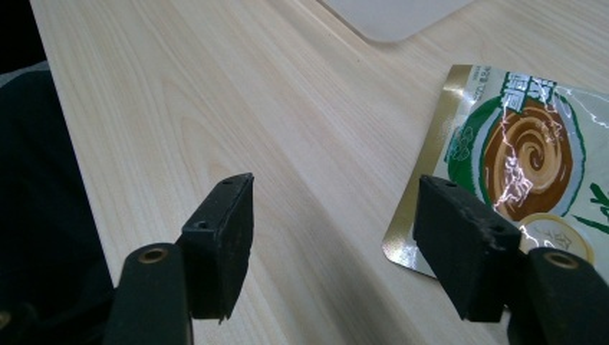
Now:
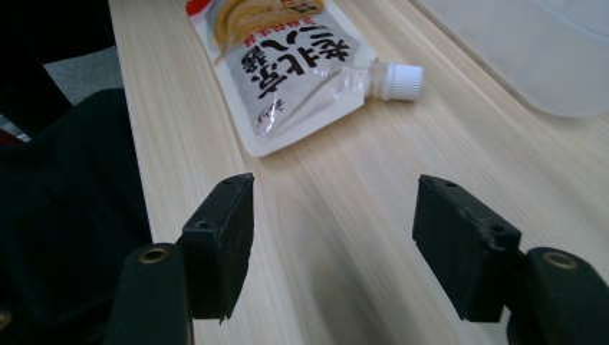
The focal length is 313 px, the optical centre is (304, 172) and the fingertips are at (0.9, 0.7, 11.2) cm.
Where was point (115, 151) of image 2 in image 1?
[45, 122]
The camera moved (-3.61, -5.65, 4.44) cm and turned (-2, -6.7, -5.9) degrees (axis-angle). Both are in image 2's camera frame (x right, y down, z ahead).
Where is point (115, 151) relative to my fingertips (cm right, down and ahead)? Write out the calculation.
Match in image 1: (45, 122)
Lens distortion: small
With the camera's turn undone = (45, 122) rotated by (2, 6.7, 5.9) degrees = (106, 93)
Shift in y = 93 − 151 = -58 px
Pixels from centre = 93 − 172 = -79 px
Depth = (focal length × move down − pixels from centre × move ahead) / shift = (313 × (-5.65) − (-79) × 4.44) / (-58) = (-1768.45 − (-350.76)) / (-58) = -1417.69 / (-58) = 24.4 cm
Right of the camera = (x − centre x) × depth / focal length = (115 − 304) × 24.4 / 313 = -14.7 cm
Down from the camera = (y − centre y) × depth / focal length = (151 − 172) × 24.4 / 313 = -1.6 cm
Offset = (right, down, depth) − fingertips = (-14.7, -1.6, 24.4) − (0.9, 0.7, 11.2) = (-15.6, -2.3, 13.2) cm
Would the fingertips close on that exact spot? no
